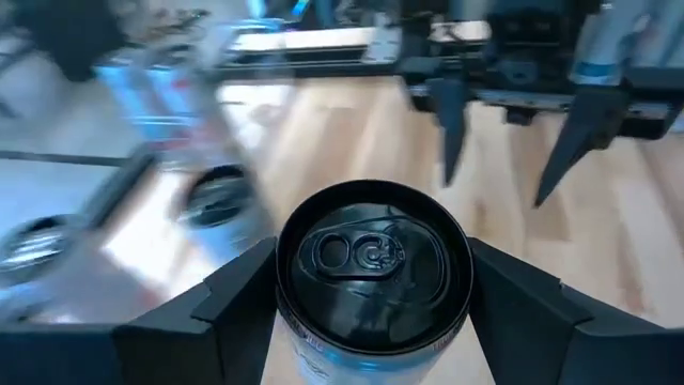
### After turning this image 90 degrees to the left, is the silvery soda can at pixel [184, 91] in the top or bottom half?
bottom

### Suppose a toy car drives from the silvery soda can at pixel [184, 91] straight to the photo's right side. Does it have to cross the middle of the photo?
yes

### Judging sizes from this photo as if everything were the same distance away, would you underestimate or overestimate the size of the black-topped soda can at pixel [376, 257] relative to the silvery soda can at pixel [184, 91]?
overestimate

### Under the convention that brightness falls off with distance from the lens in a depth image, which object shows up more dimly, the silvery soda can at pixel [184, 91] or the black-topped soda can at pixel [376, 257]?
the silvery soda can

